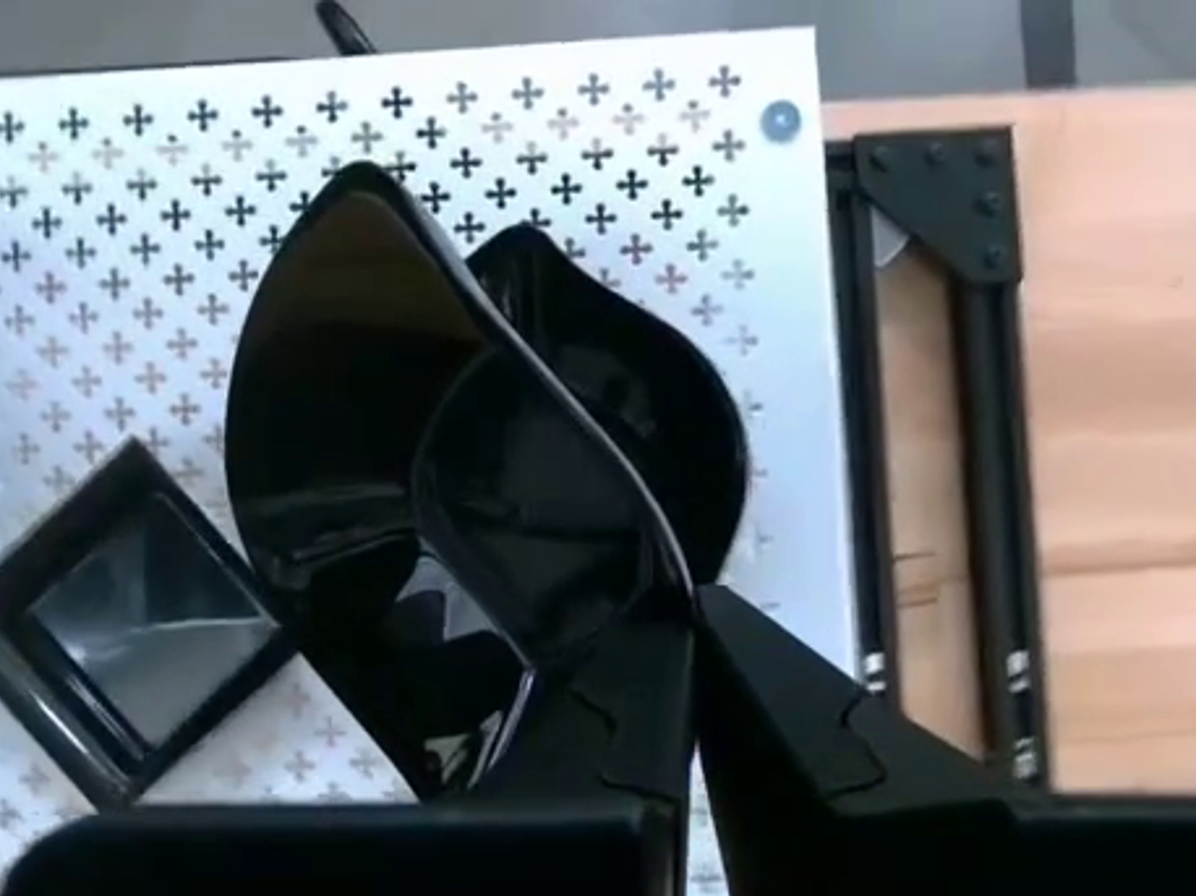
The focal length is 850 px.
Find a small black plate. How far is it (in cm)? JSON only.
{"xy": [118, 636], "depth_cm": 19.9}
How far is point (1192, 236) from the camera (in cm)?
34.1
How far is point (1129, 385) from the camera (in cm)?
34.0
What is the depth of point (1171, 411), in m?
0.340
